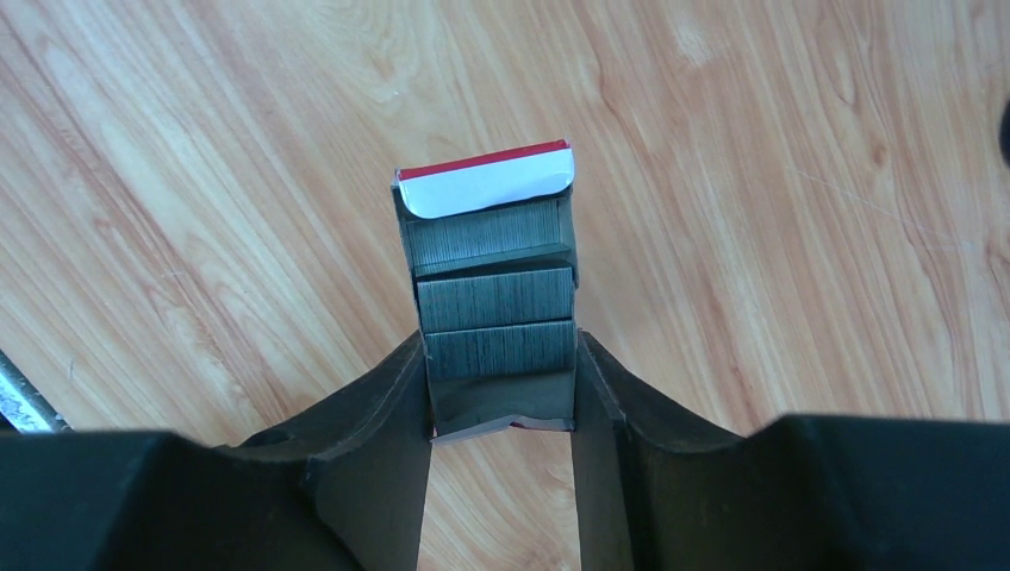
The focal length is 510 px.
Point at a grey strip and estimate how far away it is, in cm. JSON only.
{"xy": [474, 302], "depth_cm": 11.5}
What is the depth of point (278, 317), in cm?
20.2
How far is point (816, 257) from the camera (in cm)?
25.4
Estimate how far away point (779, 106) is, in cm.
23.4
